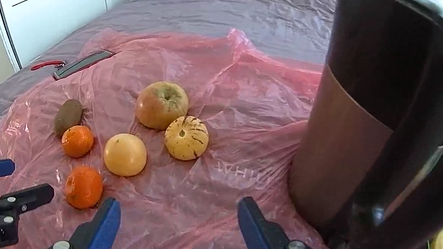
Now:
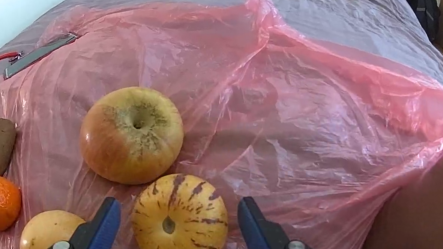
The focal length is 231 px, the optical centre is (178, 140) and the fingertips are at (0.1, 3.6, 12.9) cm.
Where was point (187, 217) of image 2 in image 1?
[190, 128]
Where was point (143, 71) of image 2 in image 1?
[166, 76]
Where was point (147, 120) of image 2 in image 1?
[172, 95]
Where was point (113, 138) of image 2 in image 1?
[156, 101]
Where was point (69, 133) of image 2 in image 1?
[123, 107]
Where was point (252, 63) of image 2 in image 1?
[228, 73]
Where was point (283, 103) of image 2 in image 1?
[242, 92]
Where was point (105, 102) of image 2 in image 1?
[151, 86]
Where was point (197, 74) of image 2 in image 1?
[196, 78]
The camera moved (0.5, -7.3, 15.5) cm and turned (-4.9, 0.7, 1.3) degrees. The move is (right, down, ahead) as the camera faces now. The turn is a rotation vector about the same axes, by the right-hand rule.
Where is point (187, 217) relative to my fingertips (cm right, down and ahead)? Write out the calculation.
In image 1: (190, 128)
Lens distortion: small
With the camera's turn undone = (190, 128) rotated by (4.9, -0.7, -1.3) degrees = (187, 108)
Shift in y = 108 - 217 = -109 px
Pixels from centre = 108 - 140 = -32 px
Depth = (focal length · move down - pixels from centre · move ahead) / shift = (231 · (-7.3) - (-32) · 15.5) / (-109) = (-1686.3 - (-496)) / (-109) = -1190.3 / (-109) = 10.9 cm
Right of the camera ≈ 0.4 cm
Down from the camera ≈ 3.8 cm
Offset = (right, down, depth) - fingertips = (0.4, 3.8, 10.9) - (0.1, 3.6, 12.9) = (0.3, 0.2, -2.0) cm
Between the fingers? yes
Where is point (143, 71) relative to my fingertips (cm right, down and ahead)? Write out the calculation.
In image 1: (166, 76)
Lens distortion: small
With the camera's turn undone = (166, 76) rotated by (4.9, -0.7, -1.3) degrees = (161, 54)
Shift in x = 161 - 143 = 18 px
Pixels from centre = 161 - 178 = -17 px
Depth = (focal length · move right - pixels from centre · move ahead) / shift = (231 · 0.5 - (-17) · 15.5) / 18 = (115.5 - (-263.5)) / 18 = 379 / 18 = 21.1 cm
Right of the camera ≈ -3.3 cm
Down from the camera ≈ -6.6 cm
Offset = (right, down, depth) - fingertips = (-3.3, -6.6, 21.1) - (0.1, 3.6, 12.9) = (-3.4, -10.2, 8.2) cm
Between the fingers? no
